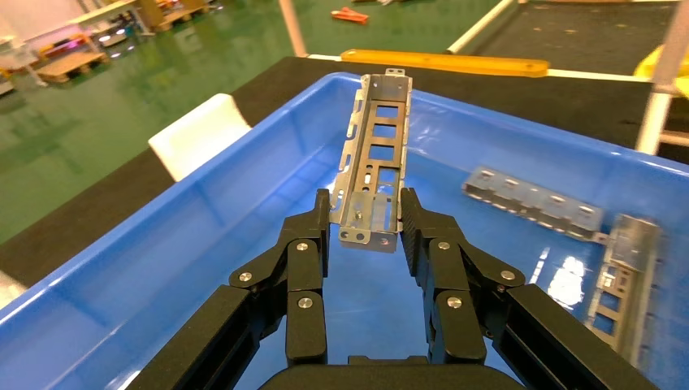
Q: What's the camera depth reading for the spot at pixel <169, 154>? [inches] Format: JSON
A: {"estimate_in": 15.4}
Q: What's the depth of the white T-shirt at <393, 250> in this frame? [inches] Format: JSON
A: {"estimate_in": null}
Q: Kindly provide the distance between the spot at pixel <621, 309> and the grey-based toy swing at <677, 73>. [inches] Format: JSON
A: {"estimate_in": null}
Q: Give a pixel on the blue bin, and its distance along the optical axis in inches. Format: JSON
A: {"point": [203, 220], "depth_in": 12.3}
